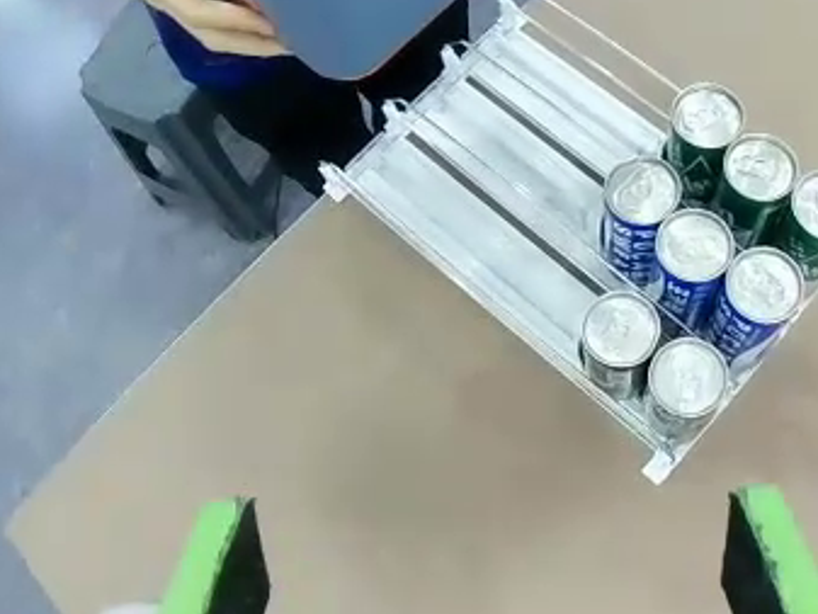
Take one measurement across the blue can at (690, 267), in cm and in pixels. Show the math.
Physical span ≈ 4.4 cm
Edges: (656, 256), (721, 277)
Apparent span = √((721 − 656)² + (277 − 256)²) = 68 px
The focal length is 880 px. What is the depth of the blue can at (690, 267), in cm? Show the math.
Depth = focal length × physical span / apparent span = 880 × 4.4 / 68 = 56.9 cm
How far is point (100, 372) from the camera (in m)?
1.673
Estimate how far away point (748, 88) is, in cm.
75.6
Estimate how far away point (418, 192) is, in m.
0.748
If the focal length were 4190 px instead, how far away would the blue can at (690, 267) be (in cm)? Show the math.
Depth = focal length × physical span / apparent span = 4190 × 4.4 / 68 = 271.1 cm
